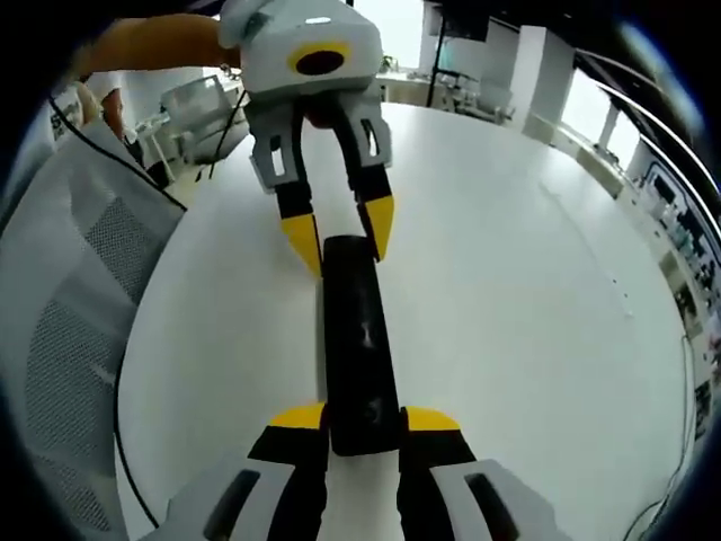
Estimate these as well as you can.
How much distance separates the camera from pixel (222, 173) (meters)? Round it.
=> approximately 0.28 m
How much distance separates the camera from pixel (338, 241) (meters)? Round it.
=> approximately 0.17 m
How much distance separates the camera from pixel (531, 457) (meters)? Round it.
=> approximately 0.10 m
How much distance separates the camera from pixel (437, 238) (meters)? Round it.
=> approximately 0.21 m
How much distance separates the camera from pixel (519, 185) (meters)? Round it.
=> approximately 0.29 m
